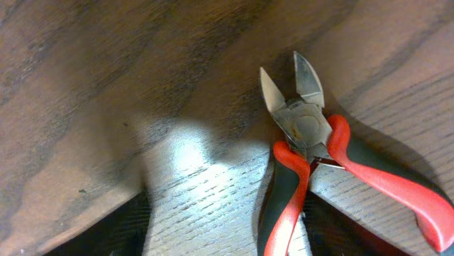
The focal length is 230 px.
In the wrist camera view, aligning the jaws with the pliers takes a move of 1.2 inches right and 1.4 inches up.
